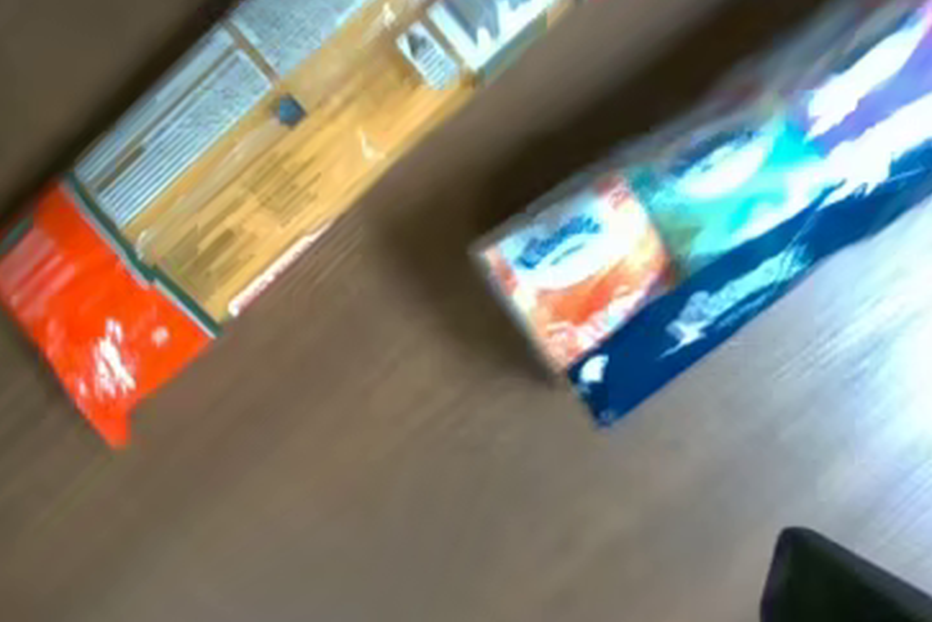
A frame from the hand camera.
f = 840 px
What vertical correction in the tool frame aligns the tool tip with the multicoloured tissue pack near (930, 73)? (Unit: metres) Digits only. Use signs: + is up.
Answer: 0.020
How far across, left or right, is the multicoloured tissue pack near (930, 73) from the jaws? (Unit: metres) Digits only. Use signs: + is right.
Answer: 0.171
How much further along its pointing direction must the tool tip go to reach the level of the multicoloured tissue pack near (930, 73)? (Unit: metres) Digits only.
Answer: 0.178
